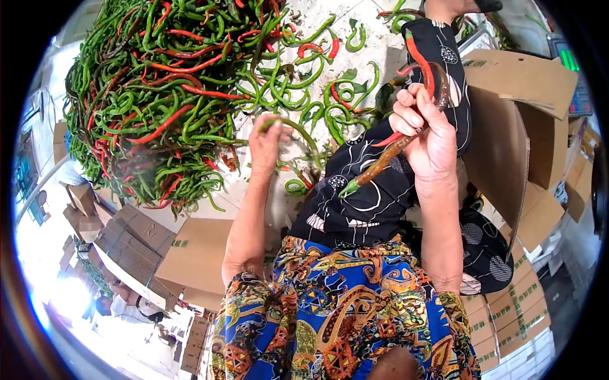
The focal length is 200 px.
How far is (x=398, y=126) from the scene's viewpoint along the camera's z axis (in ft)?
0.681

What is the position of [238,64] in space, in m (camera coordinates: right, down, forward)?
(-0.187, -0.333, 0.402)

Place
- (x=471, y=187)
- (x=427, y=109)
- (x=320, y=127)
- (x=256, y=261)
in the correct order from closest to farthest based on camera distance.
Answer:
1. (x=427, y=109)
2. (x=256, y=261)
3. (x=320, y=127)
4. (x=471, y=187)

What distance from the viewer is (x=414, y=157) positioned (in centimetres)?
22.1

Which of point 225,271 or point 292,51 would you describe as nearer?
point 225,271

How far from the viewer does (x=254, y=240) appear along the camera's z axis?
1.205 ft

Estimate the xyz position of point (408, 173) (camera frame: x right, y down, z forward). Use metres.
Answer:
(0.143, -0.027, 0.257)

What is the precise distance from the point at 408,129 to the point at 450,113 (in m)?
0.099

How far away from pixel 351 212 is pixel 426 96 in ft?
0.646

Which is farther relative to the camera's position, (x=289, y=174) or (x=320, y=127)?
(x=289, y=174)

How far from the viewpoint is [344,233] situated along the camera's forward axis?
1.016 feet

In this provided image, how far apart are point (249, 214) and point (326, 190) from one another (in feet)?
0.519

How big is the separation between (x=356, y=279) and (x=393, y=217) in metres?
0.132

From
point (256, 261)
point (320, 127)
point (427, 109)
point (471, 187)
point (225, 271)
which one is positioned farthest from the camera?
point (471, 187)

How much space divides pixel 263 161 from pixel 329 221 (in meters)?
0.171

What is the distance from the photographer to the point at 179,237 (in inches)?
25.13

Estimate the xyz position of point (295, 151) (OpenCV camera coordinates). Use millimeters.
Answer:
(-45, -120, 560)

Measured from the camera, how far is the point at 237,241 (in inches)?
13.93

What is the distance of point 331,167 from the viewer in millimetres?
398

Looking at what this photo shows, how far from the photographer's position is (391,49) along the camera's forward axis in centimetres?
37.2

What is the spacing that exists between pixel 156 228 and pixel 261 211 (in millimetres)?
801

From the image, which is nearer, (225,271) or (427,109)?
(427,109)

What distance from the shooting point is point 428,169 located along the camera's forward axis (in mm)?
213
